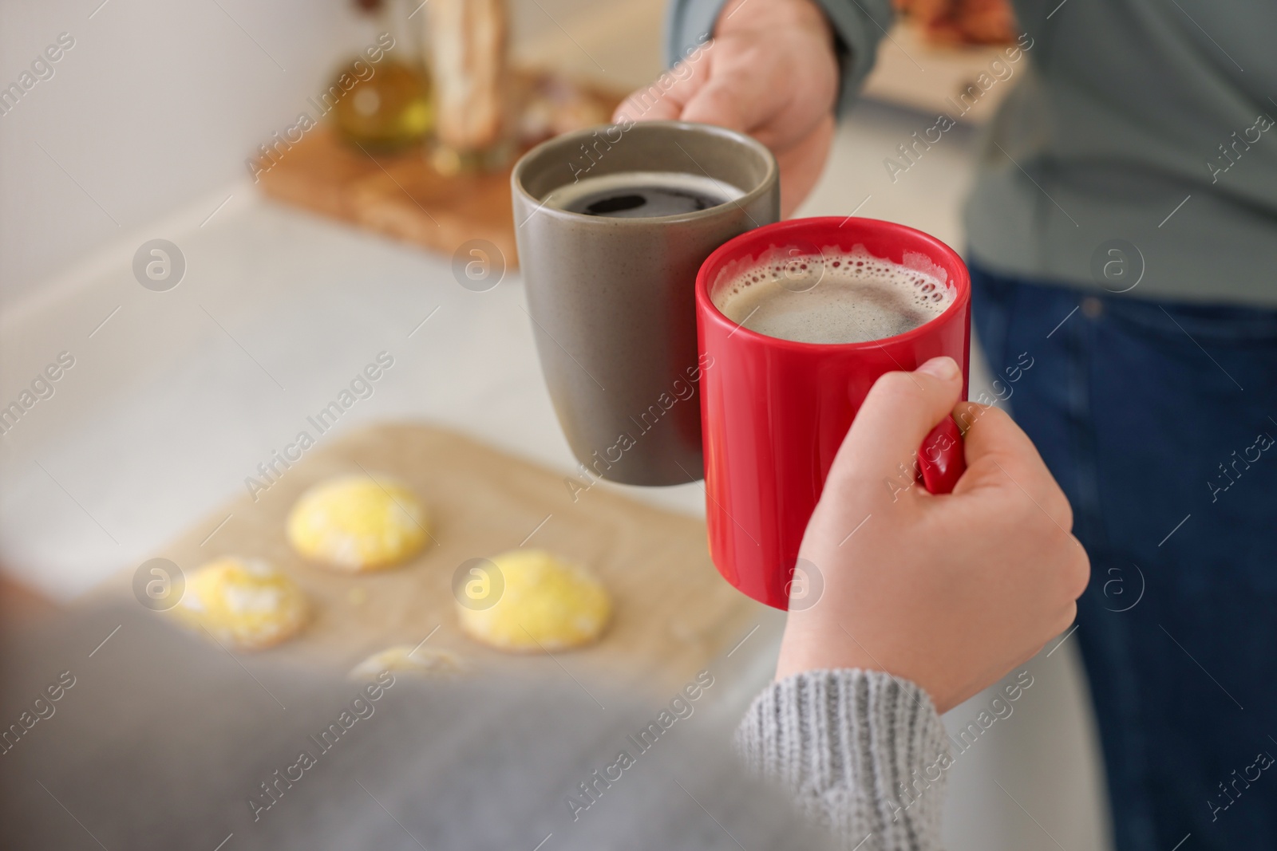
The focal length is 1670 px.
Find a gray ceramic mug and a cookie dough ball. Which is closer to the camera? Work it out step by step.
Gray ceramic mug: at (631, 289), depth ≈ 47.4 cm
Cookie dough ball: at (534, 604), depth ≈ 72.6 cm
Comparison: 47.4 < 72.6
Closer to the camera: gray ceramic mug
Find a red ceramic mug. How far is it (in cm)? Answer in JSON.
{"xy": [804, 401], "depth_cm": 43.9}
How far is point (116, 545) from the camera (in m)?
0.81
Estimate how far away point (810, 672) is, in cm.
43.4
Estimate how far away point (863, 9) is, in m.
0.63
